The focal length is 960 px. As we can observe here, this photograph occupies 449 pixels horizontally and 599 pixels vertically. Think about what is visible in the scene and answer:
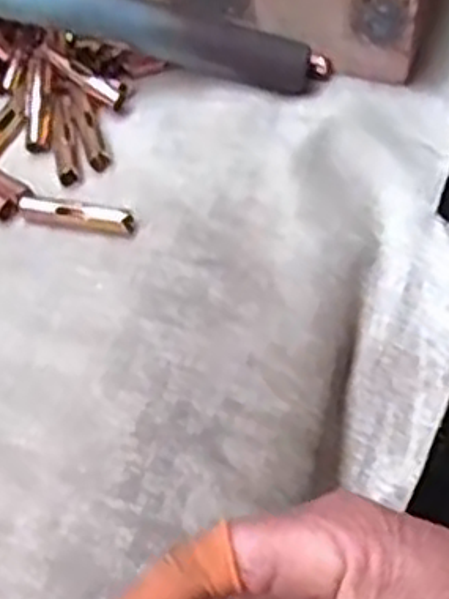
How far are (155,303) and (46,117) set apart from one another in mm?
111

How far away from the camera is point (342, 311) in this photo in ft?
1.279

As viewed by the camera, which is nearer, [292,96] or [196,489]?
[196,489]

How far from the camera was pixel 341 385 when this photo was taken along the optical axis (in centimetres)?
38.3

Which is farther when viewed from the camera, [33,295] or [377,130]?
[377,130]

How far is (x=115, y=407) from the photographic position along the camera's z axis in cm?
35.2

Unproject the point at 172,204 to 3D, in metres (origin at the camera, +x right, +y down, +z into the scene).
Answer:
(-0.022, -0.039, 0.409)

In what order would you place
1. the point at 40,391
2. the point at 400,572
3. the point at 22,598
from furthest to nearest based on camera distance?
1. the point at 40,391
2. the point at 22,598
3. the point at 400,572

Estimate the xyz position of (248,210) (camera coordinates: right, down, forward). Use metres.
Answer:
(0.010, -0.037, 0.407)

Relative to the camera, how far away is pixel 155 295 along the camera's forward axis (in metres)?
0.380

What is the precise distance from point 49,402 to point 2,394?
0.018 metres

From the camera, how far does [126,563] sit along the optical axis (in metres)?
0.321

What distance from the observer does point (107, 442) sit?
13.57 inches

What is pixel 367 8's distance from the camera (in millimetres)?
433

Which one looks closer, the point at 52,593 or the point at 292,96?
the point at 52,593

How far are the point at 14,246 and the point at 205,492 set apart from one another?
135 mm

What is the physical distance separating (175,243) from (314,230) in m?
0.058

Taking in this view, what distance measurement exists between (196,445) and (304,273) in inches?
3.45

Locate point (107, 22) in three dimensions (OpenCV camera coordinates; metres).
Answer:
(-0.050, -0.119, 0.433)

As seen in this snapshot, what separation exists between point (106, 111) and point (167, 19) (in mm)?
48

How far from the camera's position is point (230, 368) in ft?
1.184

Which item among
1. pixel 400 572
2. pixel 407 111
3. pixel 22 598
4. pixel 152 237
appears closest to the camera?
pixel 400 572

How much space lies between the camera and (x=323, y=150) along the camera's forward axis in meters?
0.422
